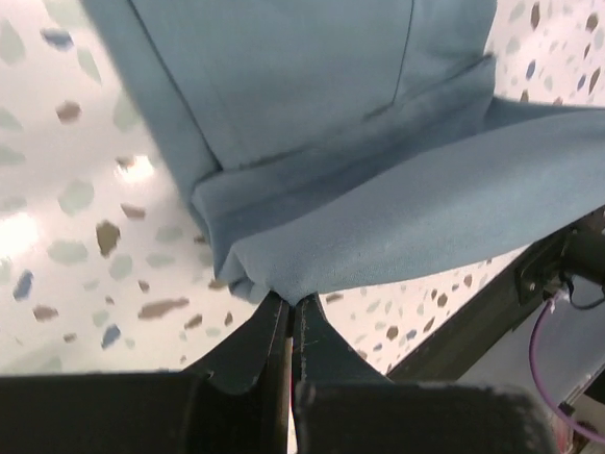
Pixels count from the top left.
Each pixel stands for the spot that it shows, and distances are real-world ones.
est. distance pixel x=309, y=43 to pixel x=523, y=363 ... 59.3 cm
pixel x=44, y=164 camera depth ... 19.7 cm
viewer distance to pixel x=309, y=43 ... 24.3 cm
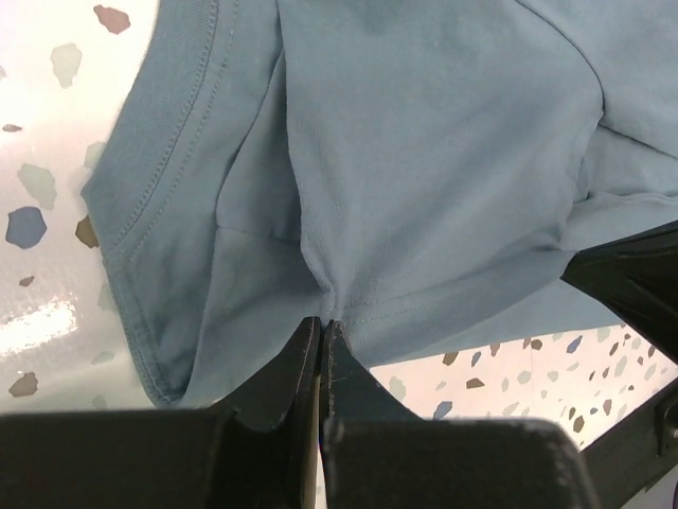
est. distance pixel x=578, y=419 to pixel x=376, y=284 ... 28.3 cm
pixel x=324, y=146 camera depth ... 18.0 cm
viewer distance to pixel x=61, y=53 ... 14.2 cm
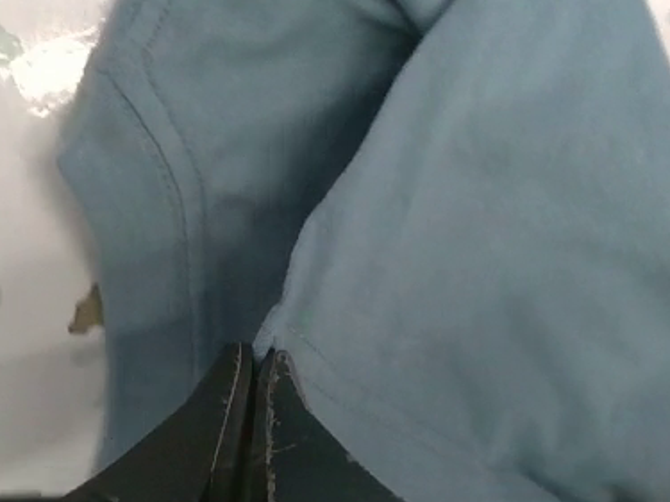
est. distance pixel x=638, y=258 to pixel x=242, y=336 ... 13.8 cm
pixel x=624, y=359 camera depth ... 24.6 cm
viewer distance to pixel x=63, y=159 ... 15.1 cm
